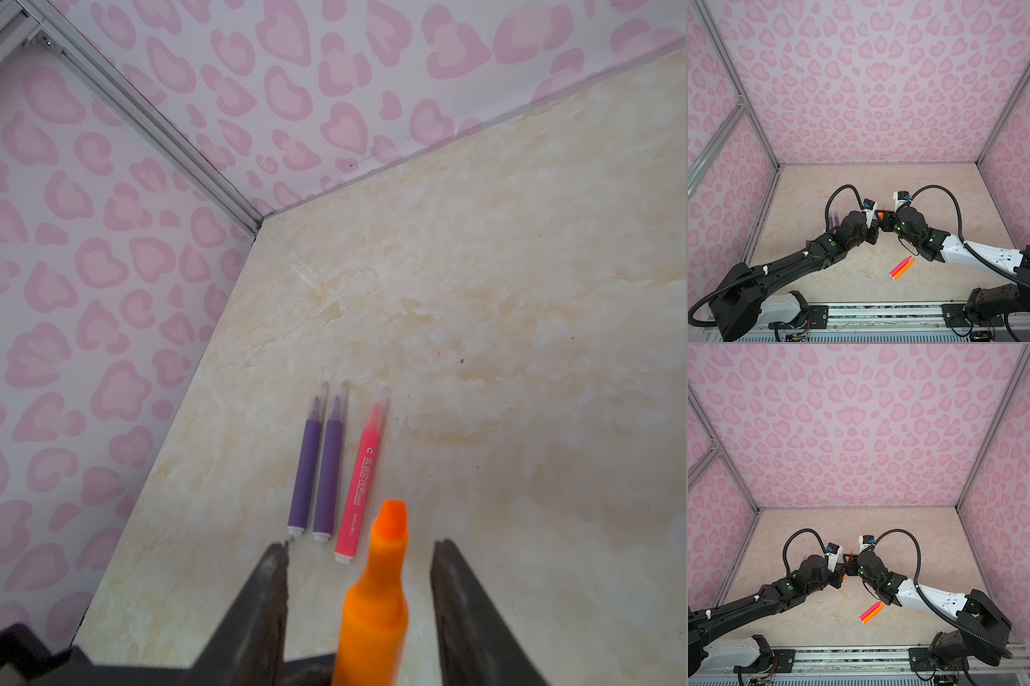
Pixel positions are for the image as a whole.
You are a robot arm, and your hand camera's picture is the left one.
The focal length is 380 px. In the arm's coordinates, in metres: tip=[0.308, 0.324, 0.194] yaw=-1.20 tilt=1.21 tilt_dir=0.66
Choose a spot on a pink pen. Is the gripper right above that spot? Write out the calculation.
Pink pen: pixel (361, 475)
Going straight down, the gripper lands at: (553, 613)
Gap right in the picture ~ -0.120 m
Gap up in the picture ~ 0.094 m
Picture right, in the arm's axes = (cos(yaw), sin(yaw)) = (cos(-1.20), sin(-1.20)) = (0.362, -0.932)
Picture up, in the arm's axes = (-sin(yaw), cos(yaw)) = (0.932, 0.362)
Move = gap right * picture right + gap up * picture up = -0.120 * (0.362, -0.932) + 0.094 * (0.932, 0.362) = (0.044, 0.146) m
Target = tip + move = (0.308, 0.324) + (0.044, 0.146) = (0.352, 0.470) m
Length of the move = sqrt(0.044**2 + 0.146**2) = 0.152 m
Lined up (within 0.02 m)? 0.152 >= 0.02, so no
